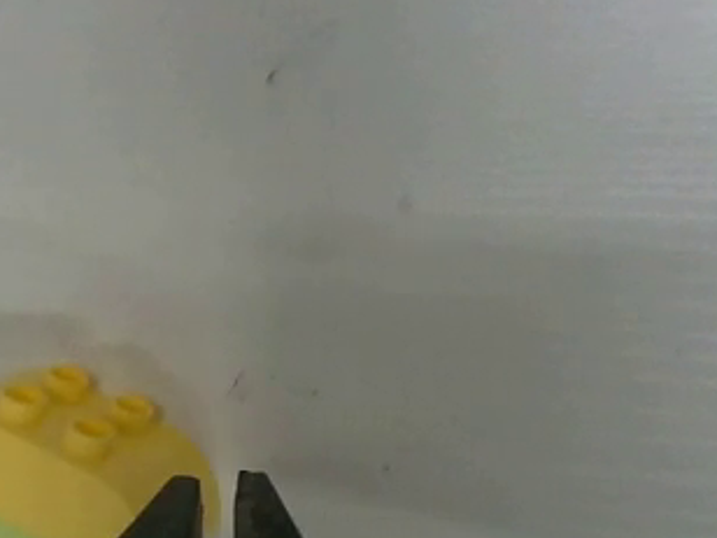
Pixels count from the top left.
[request] Find the distance between pixel (687, 227) and pixel (247, 115).
1) 5.4 cm 2) 7.9 cm
[reply] 2
[request] Give me the range from the camera to pixel (140, 31).
1) 35.0 cm 2) 17.8 cm 3) 9.1 cm
[reply] 2
[request] Looking at this photo, what's the depth of pixel (687, 227)?
1) 15.9 cm 2) 3.8 cm 3) 32.5 cm 4) 7.8 cm
[reply] 1
[request] How far back from the lens is pixel (112, 357)?
1) 19.1 cm 2) 41.2 cm
[reply] 1
